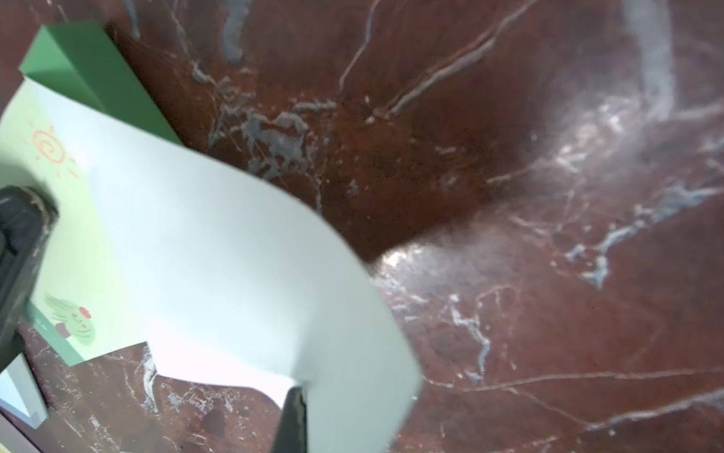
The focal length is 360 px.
At what distance from the camera does the spot at [596, 108] appear in metres? No need to be exact. Tell me briefly.
About 0.08 meters.
How far is the spot at [38, 407] beyond the spot at [252, 57] as seen from the camera in metres? No need to be exact. Answer in a sentence.
The spot at [38, 407] sits 0.16 meters further back.
Find the distance between the spot at [677, 45] and the camera. (in metres) No need to be exact. Tell me briefly.
0.07 meters or so.
Say how far the spot at [38, 407] is from the spot at [596, 108]. (in metres) No need to be exact. Tell me briefly.
0.37 meters or so.
Tell me the distance from the viewpoint to the spot at [302, 408]. (in metres) No need to be exact. Answer in a sentence.
Its depth is about 0.09 meters.
Does the spot at [81, 378] or the spot at [598, 118] sit farther from the camera? Answer in a sentence.
The spot at [81, 378] is the more distant one.
Estimate the distance that separates the spot at [302, 408] and the spot at [598, 118]. (in metres) No need to be exact. Tell me briefly.
0.09 meters
